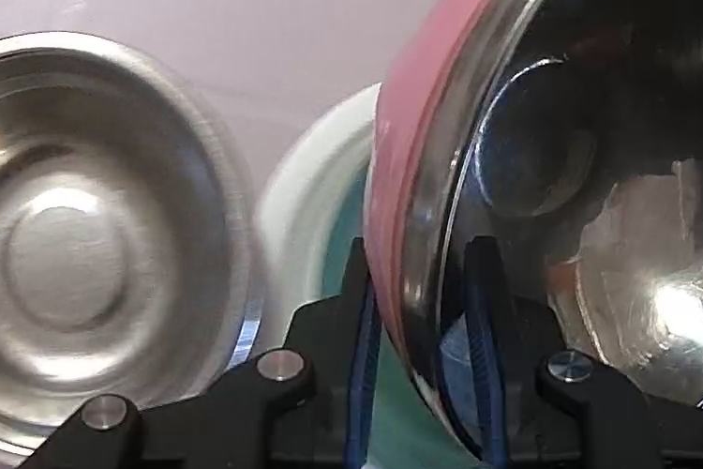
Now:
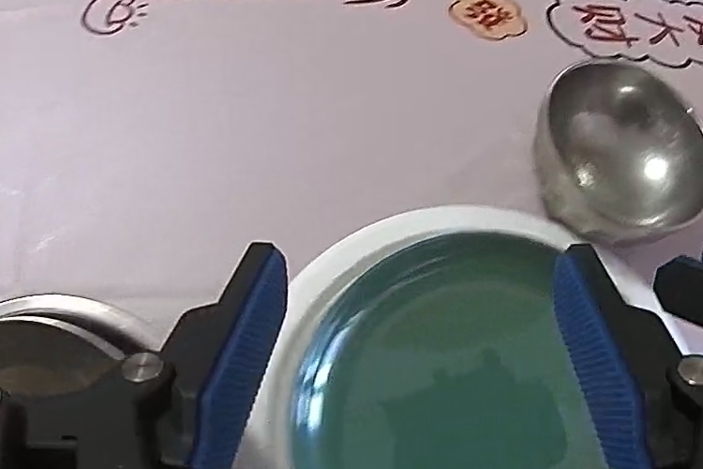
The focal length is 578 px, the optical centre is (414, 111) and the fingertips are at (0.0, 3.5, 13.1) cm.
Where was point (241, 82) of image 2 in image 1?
out of view
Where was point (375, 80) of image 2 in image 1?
out of view
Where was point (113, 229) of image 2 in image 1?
[161, 5]
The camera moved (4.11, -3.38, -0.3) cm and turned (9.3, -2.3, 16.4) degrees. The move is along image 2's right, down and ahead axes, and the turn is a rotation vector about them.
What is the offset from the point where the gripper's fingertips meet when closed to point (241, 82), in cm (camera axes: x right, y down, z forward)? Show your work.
Match in image 1: out of view, so can't triangulate
Depth by eye ≈ 33.8 cm
Right of the camera ≈ -10.4 cm
Down from the camera ≈ -1.8 cm
Offset = (right, down, depth) − fingertips = (-10.4, -1.8, 33.8) − (0.0, 3.5, 13.1) = (-10.4, -5.3, 20.7) cm
Between the fingers? no
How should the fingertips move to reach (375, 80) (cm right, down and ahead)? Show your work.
Match in image 1: out of view, so can't triangulate
Depth by eye ≈ 35.9 cm
Right of the camera = (x − centre x) × depth ÷ focal length = (375 − 414) × 35.9 ÷ 578 = -2.4 cm
Down from the camera = (y − centre y) × depth ÷ focal length = (80 − 111) × 35.9 ÷ 578 = -1.9 cm
Offset = (right, down, depth) − fingertips = (-2.4, -1.9, 35.9) − (0.0, 3.5, 13.1) = (-2.4, -5.4, 22.8) cm
Between the fingers? no
